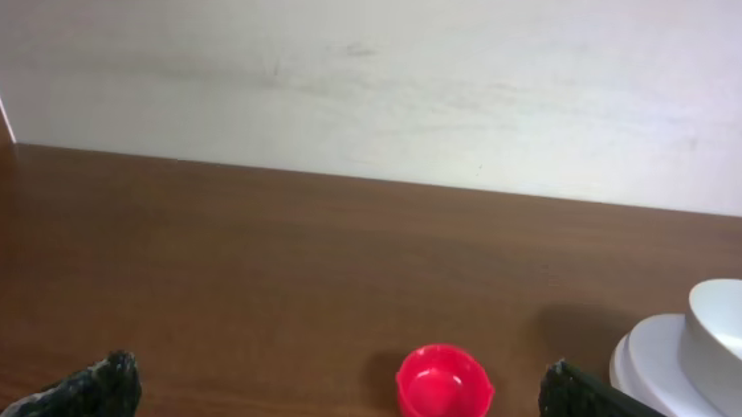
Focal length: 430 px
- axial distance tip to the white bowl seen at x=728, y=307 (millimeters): 176
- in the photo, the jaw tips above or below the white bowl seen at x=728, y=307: below
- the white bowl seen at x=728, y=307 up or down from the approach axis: down
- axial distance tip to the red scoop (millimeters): 144
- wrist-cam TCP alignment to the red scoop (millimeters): right 67, then down 155
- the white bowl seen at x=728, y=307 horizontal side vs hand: right
